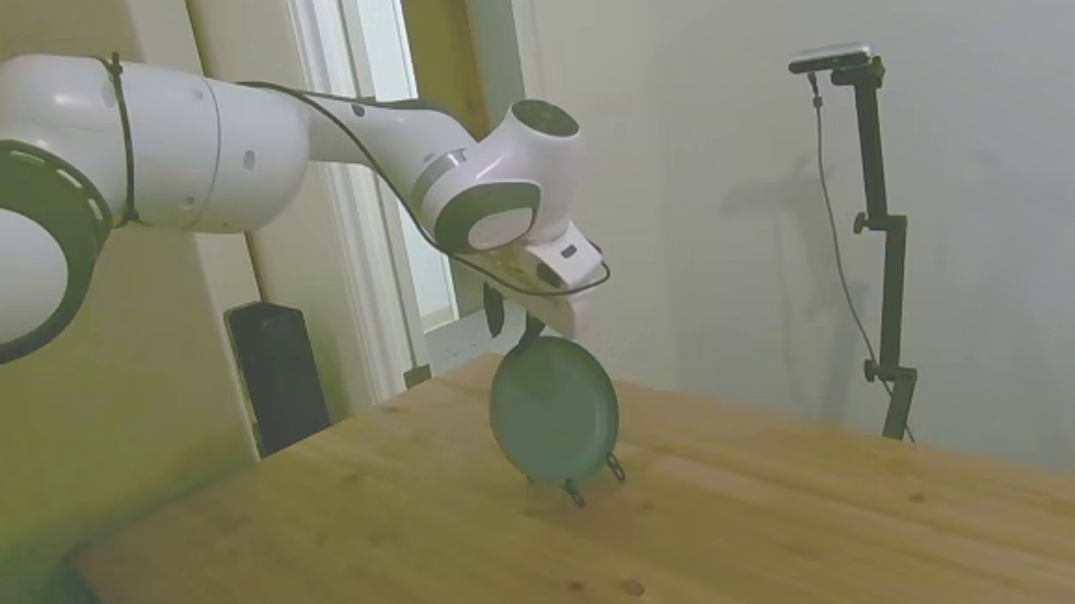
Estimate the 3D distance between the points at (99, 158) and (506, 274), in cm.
46.6
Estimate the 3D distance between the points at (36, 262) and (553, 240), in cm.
48.0
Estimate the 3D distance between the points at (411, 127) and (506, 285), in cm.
23.0
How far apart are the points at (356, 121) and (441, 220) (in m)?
0.120
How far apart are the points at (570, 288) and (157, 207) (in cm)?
40.3
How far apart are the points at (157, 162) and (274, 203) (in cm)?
8.4
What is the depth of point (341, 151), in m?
0.676
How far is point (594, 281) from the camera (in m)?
0.815
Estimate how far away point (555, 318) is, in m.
0.833
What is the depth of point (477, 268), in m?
0.878
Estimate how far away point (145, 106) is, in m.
0.443
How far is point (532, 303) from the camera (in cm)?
84.5
